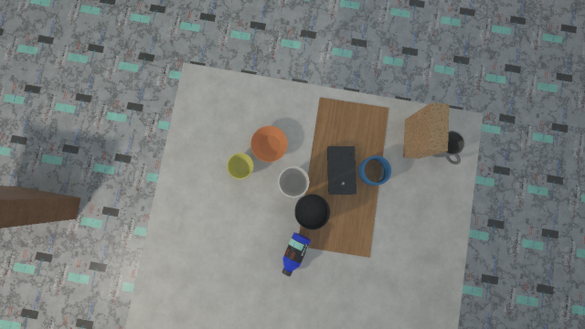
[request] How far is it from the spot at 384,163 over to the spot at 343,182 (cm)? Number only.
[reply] 14.5
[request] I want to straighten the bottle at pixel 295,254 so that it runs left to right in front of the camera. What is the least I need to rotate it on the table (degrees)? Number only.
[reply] 66
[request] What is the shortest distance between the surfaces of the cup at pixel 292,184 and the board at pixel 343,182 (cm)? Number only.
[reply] 7.6
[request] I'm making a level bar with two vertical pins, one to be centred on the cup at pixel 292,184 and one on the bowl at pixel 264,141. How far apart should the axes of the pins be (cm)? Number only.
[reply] 14.4
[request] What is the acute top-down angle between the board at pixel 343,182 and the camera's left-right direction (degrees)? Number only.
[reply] 89
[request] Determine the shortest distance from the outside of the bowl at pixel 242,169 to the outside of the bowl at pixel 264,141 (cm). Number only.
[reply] 1.5
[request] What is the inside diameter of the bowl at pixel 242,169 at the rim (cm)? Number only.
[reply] 7.5
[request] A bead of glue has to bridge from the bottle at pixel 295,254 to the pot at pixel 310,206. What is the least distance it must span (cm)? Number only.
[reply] 3.1
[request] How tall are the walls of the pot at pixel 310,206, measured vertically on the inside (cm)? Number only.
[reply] 8.9
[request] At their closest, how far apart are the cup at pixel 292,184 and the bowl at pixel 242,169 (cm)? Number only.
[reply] 9.1
